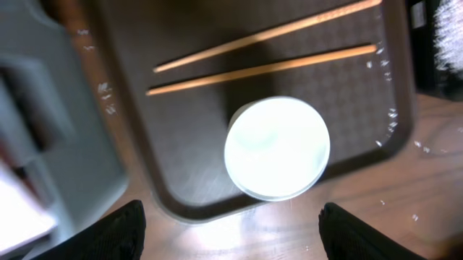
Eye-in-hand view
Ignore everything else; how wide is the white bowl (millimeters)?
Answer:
78mm
